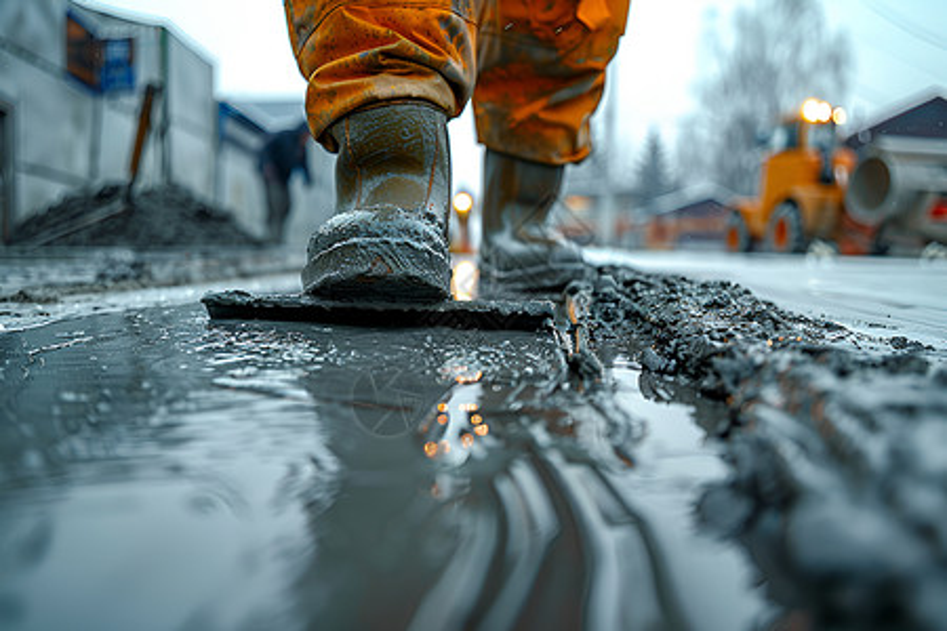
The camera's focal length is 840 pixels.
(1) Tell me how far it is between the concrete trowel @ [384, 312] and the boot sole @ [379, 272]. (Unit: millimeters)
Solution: 35 mm
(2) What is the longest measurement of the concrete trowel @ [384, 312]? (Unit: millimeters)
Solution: 276 mm
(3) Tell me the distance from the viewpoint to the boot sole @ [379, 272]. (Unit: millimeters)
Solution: 641 mm
